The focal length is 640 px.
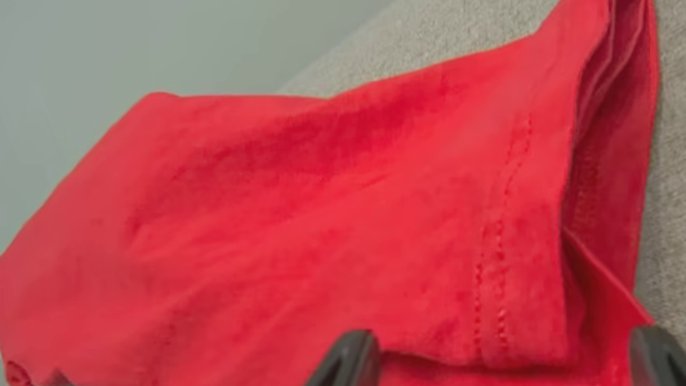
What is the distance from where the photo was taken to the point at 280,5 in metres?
0.685

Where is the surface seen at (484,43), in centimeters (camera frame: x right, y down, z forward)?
(5.2, -5.4, 23.7)

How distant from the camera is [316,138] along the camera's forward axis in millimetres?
219

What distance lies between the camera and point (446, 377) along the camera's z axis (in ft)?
0.446

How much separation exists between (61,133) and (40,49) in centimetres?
9.9

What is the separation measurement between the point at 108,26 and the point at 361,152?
0.573 m

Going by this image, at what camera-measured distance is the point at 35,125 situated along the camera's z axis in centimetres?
79.7

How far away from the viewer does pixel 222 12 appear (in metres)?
0.695

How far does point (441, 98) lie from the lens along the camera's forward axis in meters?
0.201

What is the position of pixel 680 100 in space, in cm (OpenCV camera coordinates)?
(8.2, -2.4, 14.7)

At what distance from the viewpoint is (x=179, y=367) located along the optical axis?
0.206 m

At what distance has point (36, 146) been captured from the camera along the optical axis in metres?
0.815

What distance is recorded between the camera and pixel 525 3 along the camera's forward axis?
23.5cm

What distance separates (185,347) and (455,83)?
0.117m

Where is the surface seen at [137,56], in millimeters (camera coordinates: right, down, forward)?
(-203, -135, 733)
